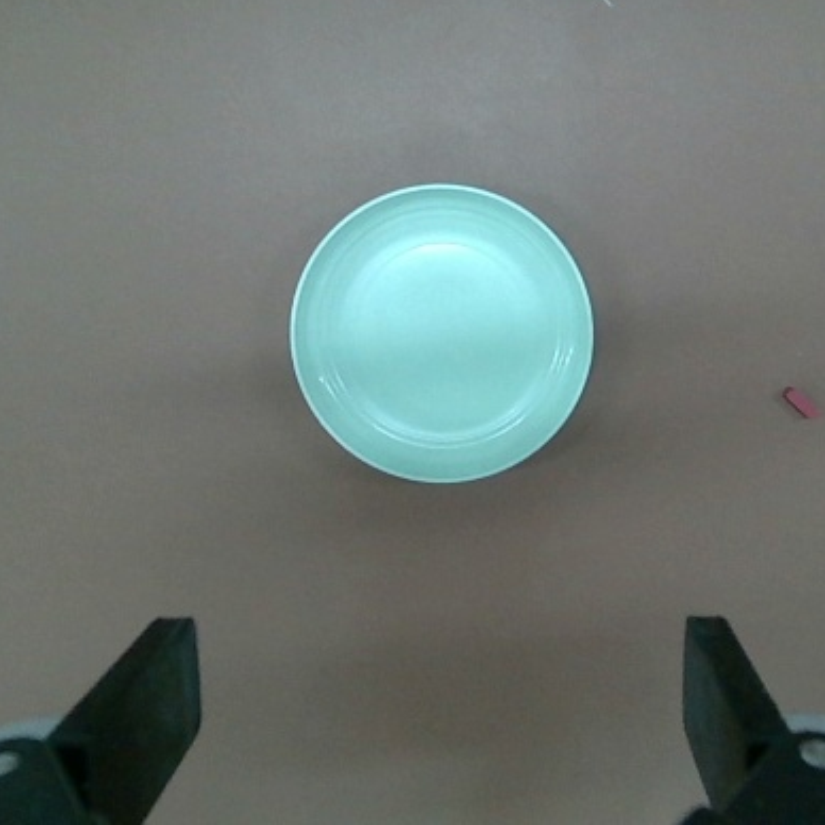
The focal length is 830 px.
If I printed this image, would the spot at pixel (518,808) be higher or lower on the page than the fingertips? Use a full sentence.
The spot at pixel (518,808) is lower in the image.
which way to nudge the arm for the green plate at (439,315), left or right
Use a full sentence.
To reach the green plate, the hand has to go left.
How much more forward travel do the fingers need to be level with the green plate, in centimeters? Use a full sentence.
The axial distance from the jaws to the green plate is 39.7 cm.
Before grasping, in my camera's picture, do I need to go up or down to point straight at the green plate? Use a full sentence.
In the wrist camera frame, the gripper points at the green plate by going up.
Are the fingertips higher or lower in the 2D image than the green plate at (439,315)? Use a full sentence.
In the 2D image, the fingertips appear lower than the green plate at (439,315).
